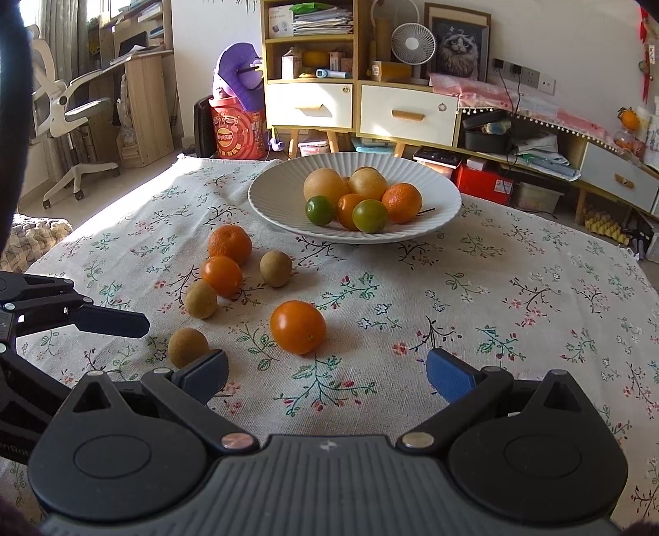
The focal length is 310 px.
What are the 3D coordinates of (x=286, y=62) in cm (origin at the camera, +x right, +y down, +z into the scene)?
(-16.2, -86.3, 98.5)

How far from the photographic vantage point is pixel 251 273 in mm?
249

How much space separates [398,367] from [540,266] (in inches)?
7.86

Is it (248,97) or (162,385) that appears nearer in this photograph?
(162,385)

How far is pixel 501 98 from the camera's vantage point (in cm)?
81.5

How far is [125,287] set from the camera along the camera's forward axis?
0.224 m

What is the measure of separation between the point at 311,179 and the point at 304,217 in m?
0.039

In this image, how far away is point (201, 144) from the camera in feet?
4.170

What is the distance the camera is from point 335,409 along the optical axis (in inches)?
5.98

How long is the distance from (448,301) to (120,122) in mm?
1948

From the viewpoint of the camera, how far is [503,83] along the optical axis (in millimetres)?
823

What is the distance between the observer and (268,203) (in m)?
0.278

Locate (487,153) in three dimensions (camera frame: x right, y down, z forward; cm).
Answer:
(58.7, -46.3, 94.2)

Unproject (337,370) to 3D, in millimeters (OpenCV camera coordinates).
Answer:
(6, 52, 170)

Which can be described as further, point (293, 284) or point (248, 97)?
point (248, 97)

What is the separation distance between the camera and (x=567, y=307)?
20.9cm

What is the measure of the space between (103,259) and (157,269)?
0.081m

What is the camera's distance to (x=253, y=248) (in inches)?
10.79

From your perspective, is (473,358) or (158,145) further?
(158,145)

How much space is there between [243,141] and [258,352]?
135.2 centimetres

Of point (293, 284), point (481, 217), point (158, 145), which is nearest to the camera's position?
point (293, 284)

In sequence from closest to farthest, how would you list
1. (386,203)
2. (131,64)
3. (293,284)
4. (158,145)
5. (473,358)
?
(473,358)
(293,284)
(386,203)
(131,64)
(158,145)
